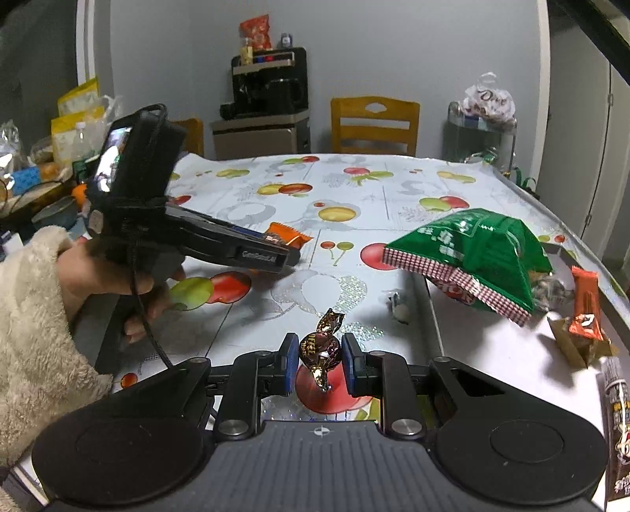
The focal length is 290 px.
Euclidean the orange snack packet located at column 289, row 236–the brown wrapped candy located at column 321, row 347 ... 17.0 cm
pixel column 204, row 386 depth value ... 8.1 cm
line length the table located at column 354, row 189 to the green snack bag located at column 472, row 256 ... 36.0 cm
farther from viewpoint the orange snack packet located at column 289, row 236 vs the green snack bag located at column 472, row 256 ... the orange snack packet
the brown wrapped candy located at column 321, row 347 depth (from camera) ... 13.8 cm
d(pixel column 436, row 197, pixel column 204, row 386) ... 48.0 cm
